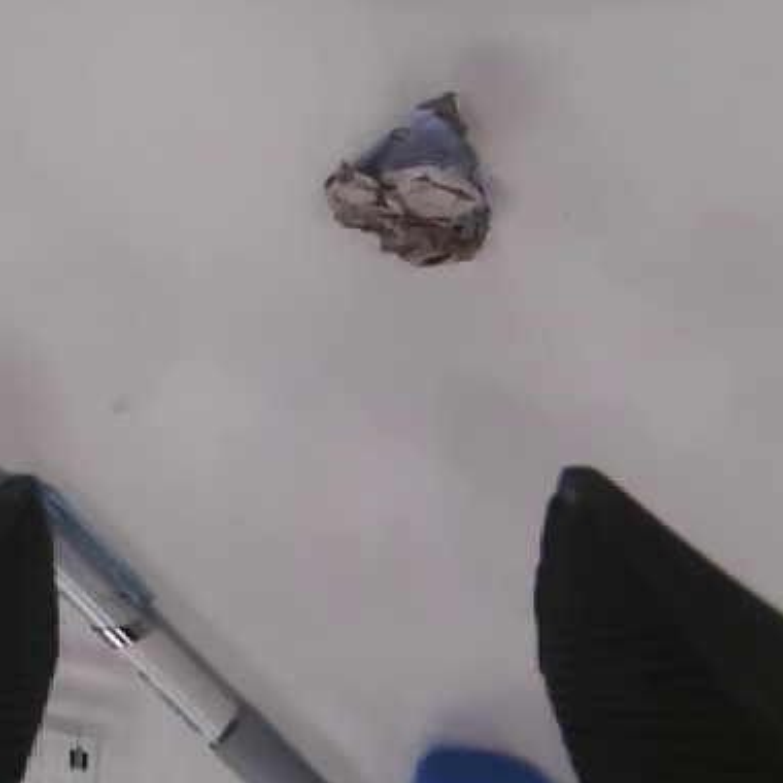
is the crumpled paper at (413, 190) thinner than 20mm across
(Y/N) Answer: N
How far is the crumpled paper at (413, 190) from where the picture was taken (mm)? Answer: 216
